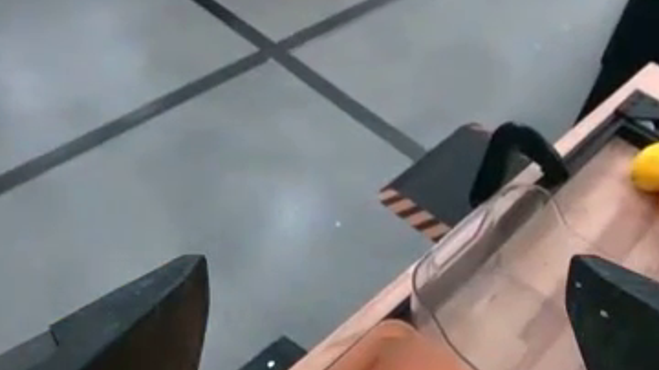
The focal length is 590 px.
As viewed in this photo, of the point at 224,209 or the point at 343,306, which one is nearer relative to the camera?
the point at 343,306

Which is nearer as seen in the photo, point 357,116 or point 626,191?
point 626,191

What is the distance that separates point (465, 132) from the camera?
1.982 metres

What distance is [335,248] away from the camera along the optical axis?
1.665 m

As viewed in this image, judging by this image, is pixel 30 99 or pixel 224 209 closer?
pixel 224 209

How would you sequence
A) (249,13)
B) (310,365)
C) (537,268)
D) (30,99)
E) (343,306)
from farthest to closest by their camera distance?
(249,13) > (30,99) > (343,306) > (537,268) > (310,365)

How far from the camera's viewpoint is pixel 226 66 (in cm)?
218.6

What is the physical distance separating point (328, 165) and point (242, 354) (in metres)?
0.672

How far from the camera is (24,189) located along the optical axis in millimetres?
1756

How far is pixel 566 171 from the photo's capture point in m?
0.642

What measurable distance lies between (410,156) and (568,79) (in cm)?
78.9

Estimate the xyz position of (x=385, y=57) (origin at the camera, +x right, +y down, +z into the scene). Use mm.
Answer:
(215, -488, 2273)

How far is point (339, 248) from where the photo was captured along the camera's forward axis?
1666 mm

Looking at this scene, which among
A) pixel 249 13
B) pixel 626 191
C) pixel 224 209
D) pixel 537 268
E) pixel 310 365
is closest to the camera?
pixel 310 365

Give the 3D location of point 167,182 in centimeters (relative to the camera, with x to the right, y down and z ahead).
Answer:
(-48.9, -0.8, 180.1)

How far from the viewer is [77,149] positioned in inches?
73.79

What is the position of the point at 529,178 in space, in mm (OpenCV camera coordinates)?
(217, -7, 637)

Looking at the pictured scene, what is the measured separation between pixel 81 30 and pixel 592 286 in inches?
98.07

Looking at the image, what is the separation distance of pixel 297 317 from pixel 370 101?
2.909 ft

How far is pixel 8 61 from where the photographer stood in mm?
2155

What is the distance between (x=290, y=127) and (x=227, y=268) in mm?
581

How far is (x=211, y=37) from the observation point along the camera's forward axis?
2.307 m

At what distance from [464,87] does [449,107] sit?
0.134 metres
